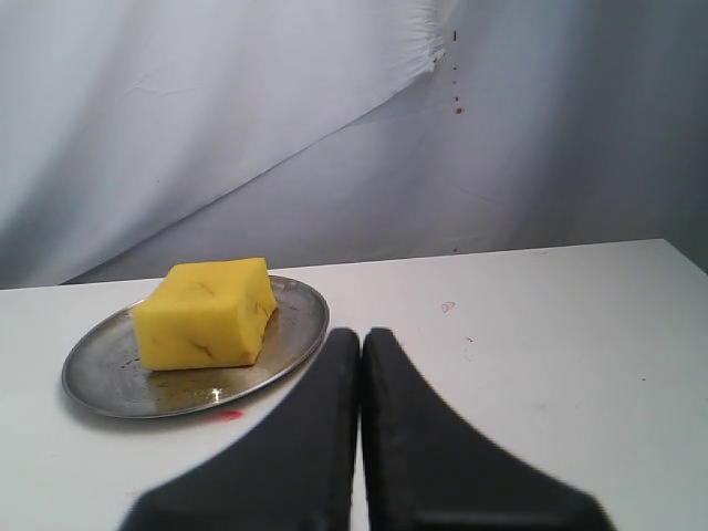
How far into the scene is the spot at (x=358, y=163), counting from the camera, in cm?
About 91.0 centimetres.
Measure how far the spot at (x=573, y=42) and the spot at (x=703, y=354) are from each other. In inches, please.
approx 20.4 inches
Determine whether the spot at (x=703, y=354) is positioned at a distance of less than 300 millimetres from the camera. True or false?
false
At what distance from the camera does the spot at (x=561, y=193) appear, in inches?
Looks like 35.4 inches.
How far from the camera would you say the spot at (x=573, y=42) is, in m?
Maybe 0.810 metres.
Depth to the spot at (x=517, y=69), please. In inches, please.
That's 32.7 inches.
